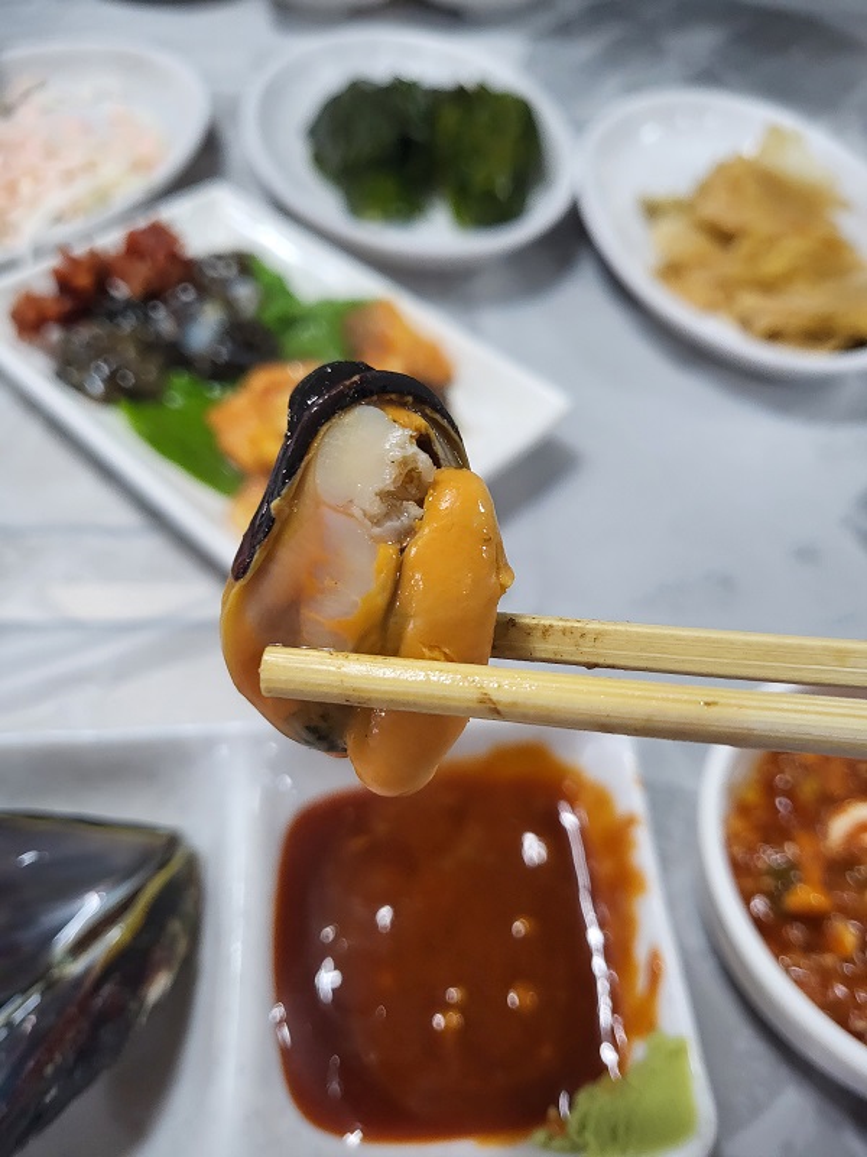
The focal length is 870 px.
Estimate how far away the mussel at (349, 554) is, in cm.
12.4
